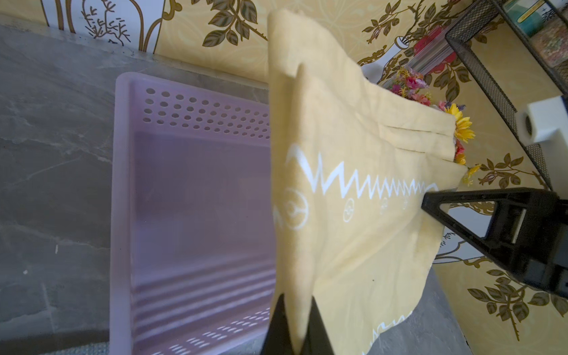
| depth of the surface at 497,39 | 0.50 meters |
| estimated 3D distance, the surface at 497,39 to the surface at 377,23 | 0.30 meters |
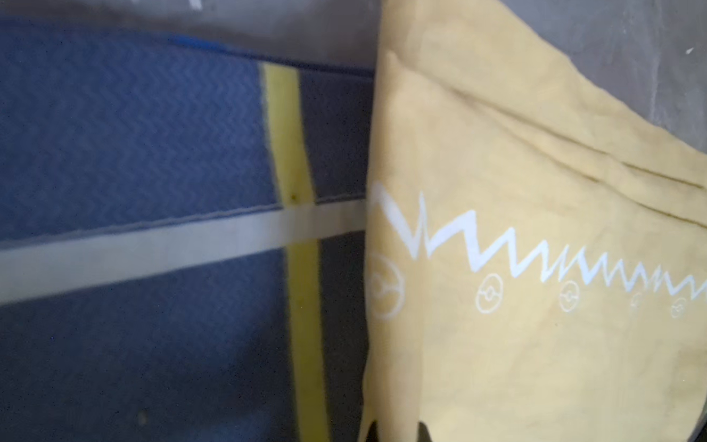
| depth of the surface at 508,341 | 0.11 meters |
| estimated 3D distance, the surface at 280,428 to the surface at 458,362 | 0.05 meters |
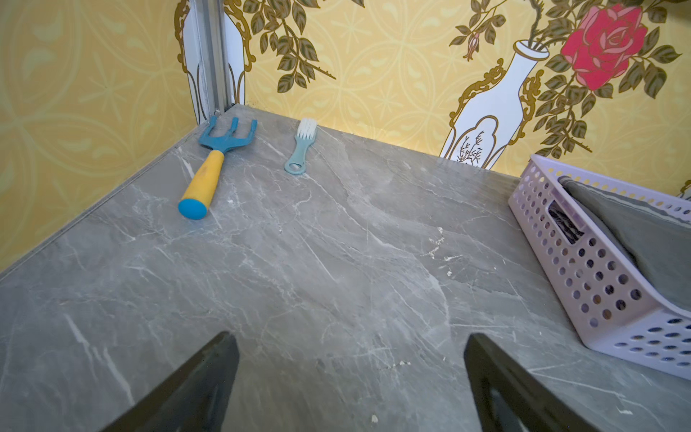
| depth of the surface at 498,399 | 0.08 meters |
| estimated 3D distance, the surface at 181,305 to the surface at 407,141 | 0.47 meters |
